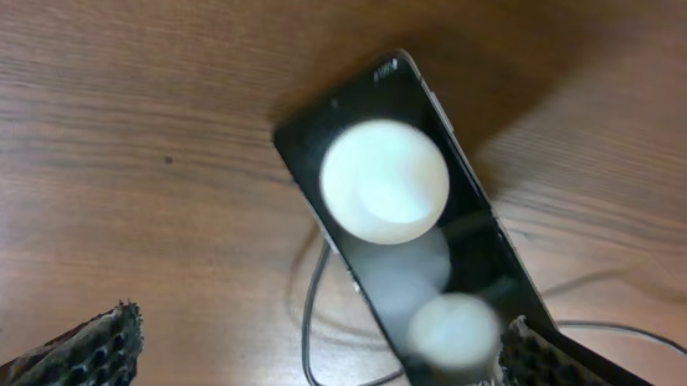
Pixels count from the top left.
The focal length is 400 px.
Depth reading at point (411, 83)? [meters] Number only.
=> 0.161
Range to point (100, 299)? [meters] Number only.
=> 0.224
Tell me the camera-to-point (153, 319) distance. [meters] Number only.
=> 0.240
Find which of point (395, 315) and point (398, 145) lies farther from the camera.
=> point (395, 315)
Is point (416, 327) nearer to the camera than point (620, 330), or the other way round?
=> point (416, 327)
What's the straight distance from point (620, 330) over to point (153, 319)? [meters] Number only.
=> 0.377
